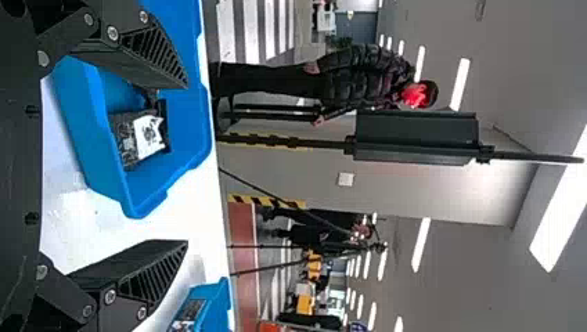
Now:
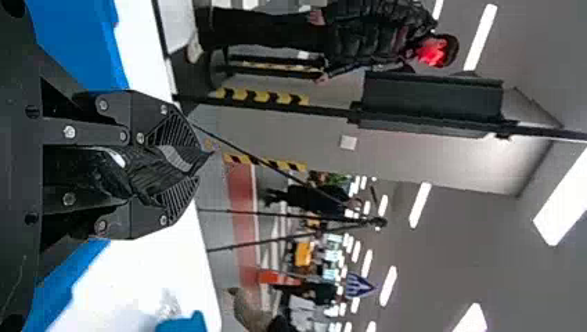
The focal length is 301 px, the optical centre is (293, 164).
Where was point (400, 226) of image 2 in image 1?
[403, 271]
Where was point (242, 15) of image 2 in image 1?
[245, 68]
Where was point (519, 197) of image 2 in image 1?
[514, 228]
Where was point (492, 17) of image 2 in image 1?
[466, 70]
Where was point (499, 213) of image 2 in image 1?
[496, 246]
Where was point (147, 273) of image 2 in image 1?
[186, 236]
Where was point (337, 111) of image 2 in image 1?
[334, 144]
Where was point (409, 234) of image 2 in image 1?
[412, 279]
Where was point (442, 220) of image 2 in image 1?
[443, 260]
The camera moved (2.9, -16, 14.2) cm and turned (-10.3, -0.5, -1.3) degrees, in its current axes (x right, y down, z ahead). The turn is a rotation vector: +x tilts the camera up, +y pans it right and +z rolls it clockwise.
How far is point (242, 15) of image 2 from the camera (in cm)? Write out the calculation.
Same point in image 1: (245, 68)
Lens distortion: small
Corrected for the turn = (245, 68) rotated by (10.3, 0.5, 1.3) degrees = (247, 3)
Shift in y = 3 − 15 = -12 px
Pixels from centre = 3 − 164 = -161 px
Depth = (focal length × move down − pixels from centre × move ahead) / shift = (301 × (-16) − (-161) × 14.2) / (-12) = (-4816 − (-2286.2)) / (-12) = -2529.8 / (-12) = 210.8 cm
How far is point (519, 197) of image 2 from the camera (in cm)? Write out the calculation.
Same point in image 1: (514, 228)
Lens distortion: small
Corrected for the turn = (514, 228) rotated by (10.3, 0.5, 1.3) degrees = (512, 178)
Shift in y = 178 − 197 = -19 px
Pixels from centre = 178 − 164 = 14 px
Depth = (focal length × move down − pixels from centre × move ahead) / shift = (301 × (-16) − 14 × 14.2) / (-19) = (-4816 − 198.8) / (-19) = -5014.8 / (-19) = 263.9 cm
